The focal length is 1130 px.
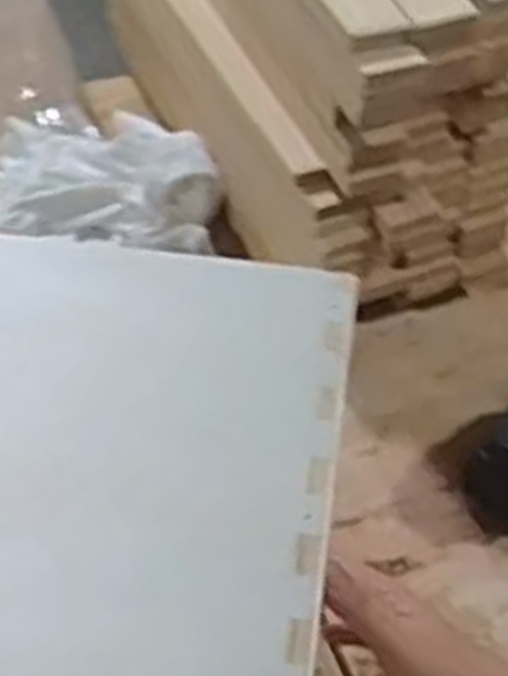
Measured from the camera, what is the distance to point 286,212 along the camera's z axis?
0.787m

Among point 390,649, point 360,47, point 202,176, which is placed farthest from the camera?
point 202,176

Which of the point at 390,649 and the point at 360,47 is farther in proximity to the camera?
the point at 360,47

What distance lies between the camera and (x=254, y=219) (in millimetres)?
853

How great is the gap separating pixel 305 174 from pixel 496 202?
155 millimetres

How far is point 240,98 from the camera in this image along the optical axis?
806mm

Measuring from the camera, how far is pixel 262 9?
0.772 m

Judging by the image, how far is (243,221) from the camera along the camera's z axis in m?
0.881

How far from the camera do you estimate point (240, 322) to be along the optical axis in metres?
0.424

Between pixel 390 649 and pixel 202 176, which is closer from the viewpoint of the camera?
pixel 390 649

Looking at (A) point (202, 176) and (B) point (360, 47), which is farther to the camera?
(A) point (202, 176)

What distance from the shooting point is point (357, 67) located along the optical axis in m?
0.664

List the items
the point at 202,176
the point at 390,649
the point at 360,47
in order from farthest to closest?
the point at 202,176
the point at 360,47
the point at 390,649

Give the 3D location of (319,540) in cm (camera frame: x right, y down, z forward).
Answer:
(2.0, 6.3, 34.7)

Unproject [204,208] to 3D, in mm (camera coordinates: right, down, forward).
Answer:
(-37, -96, 891)

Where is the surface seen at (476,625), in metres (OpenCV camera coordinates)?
(0.140, 0.181, 0.692)

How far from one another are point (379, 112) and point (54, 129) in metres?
0.370

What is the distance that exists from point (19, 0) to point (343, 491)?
60.2 cm

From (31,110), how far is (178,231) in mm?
208

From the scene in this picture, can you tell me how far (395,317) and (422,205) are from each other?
12.5 centimetres

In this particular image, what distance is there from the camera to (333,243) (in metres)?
0.753

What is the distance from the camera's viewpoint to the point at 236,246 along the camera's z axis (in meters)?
0.905

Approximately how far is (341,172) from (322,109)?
4.0 centimetres
